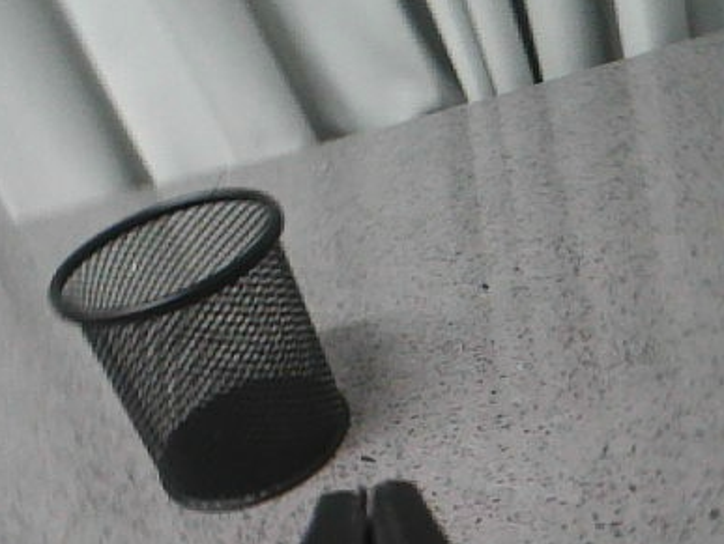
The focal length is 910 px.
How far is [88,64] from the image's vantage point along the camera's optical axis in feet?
2.261

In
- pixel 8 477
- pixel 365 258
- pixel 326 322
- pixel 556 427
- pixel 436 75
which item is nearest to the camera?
pixel 556 427

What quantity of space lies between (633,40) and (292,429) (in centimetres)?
44.3

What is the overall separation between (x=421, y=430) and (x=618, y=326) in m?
0.094

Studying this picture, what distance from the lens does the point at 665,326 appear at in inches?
14.55

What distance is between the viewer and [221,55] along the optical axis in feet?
2.124

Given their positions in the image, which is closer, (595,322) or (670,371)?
(670,371)

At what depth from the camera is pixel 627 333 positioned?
1.224 ft

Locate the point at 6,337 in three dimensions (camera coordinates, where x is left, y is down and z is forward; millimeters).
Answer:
(209, 39, 542)

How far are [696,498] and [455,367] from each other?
0.124m

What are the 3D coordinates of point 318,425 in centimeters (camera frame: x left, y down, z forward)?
(1.7, 6.0, 35.9)

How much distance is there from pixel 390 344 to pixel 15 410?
0.197 metres

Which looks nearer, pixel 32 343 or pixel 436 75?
pixel 32 343

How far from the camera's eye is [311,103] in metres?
0.701

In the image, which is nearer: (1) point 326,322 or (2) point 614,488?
(2) point 614,488

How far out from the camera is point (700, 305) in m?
0.375

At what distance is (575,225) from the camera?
462mm

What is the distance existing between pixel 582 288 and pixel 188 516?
196 mm

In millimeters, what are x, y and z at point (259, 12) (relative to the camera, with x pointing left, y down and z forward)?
(73, -186, 666)

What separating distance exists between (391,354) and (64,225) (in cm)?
35.6

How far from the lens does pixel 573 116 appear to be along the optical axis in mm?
579

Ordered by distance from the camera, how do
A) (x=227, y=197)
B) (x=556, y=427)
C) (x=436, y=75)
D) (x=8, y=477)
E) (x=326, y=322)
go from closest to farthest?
1. (x=556, y=427)
2. (x=227, y=197)
3. (x=8, y=477)
4. (x=326, y=322)
5. (x=436, y=75)

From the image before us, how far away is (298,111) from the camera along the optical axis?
689mm
